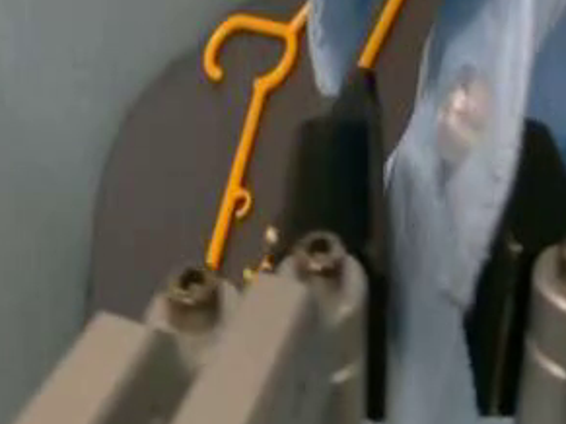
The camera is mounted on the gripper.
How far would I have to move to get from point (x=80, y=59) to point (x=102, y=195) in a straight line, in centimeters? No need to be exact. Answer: Straight line: 11 centimeters.
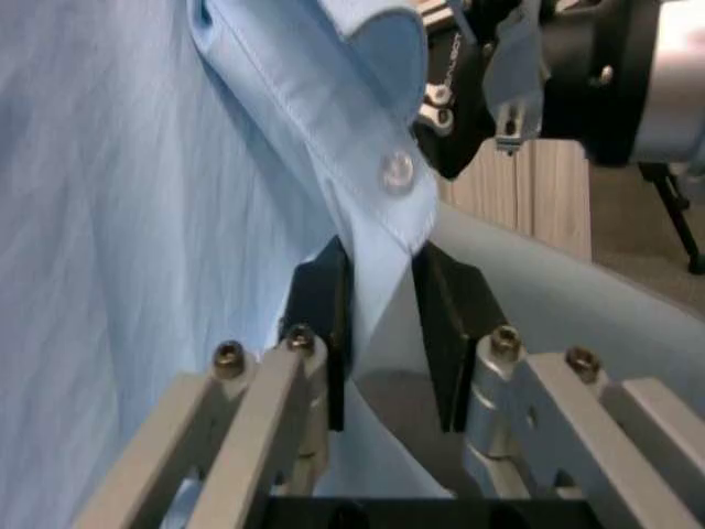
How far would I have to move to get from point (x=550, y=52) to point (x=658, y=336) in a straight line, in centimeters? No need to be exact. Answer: Straight line: 35 centimeters.
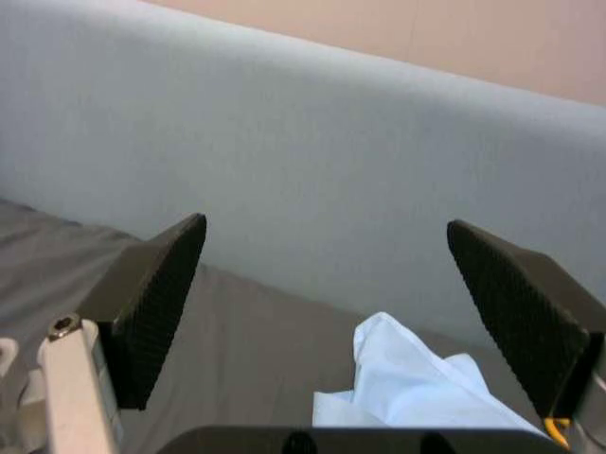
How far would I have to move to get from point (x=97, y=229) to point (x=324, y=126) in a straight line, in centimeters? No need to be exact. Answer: Straight line: 48 centimeters.
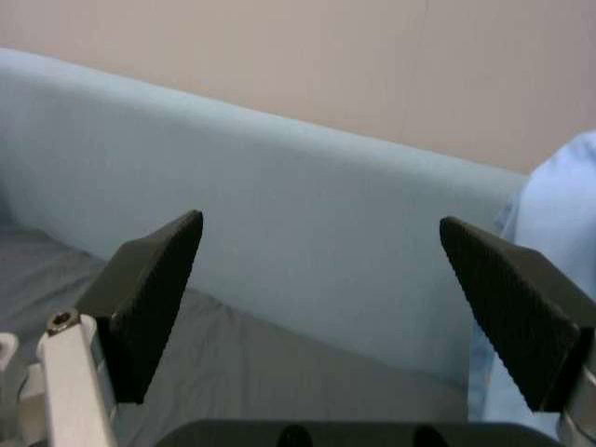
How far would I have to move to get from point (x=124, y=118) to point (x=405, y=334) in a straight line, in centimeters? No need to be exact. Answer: Straight line: 70 centimeters.
